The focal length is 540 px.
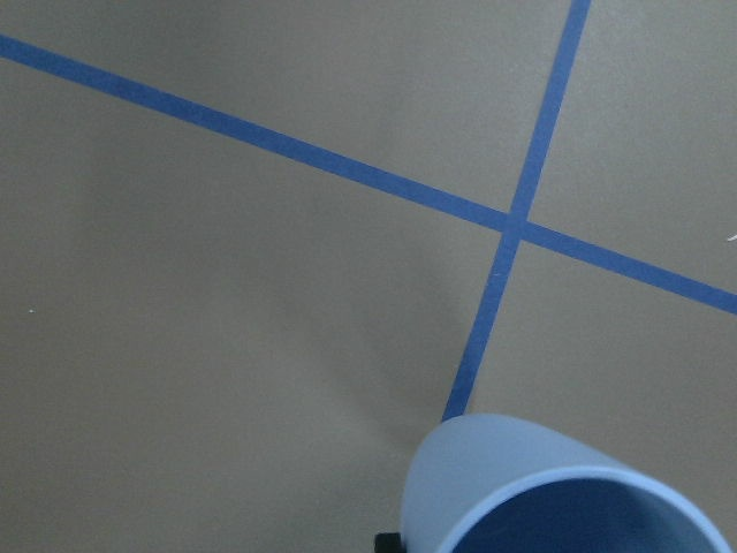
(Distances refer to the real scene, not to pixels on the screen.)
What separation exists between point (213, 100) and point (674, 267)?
25.1 cm

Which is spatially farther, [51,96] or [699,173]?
[699,173]

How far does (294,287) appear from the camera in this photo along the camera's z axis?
262 millimetres

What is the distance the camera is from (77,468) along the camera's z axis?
0.251 m

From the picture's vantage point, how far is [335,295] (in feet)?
0.867

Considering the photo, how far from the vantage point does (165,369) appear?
0.256m

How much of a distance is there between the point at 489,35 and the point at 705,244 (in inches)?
6.24

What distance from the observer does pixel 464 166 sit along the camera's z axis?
27.2 centimetres

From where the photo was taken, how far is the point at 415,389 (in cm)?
26.7

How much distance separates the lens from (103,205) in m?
0.254

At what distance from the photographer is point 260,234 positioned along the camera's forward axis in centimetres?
26.1

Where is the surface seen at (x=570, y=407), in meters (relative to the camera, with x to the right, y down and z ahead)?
(0.103, 0.065, 0.275)

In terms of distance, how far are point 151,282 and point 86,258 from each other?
0.104 ft

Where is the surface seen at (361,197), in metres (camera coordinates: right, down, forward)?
(-0.004, -0.041, 0.266)

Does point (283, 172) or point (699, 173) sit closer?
point (283, 172)

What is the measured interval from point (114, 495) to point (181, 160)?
6.39 inches

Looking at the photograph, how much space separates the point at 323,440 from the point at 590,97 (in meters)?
0.223

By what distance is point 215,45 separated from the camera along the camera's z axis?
0.855 feet

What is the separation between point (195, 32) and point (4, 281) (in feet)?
0.488

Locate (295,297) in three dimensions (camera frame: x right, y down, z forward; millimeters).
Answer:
(-36, 9, 262)

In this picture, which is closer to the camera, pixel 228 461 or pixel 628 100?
pixel 228 461
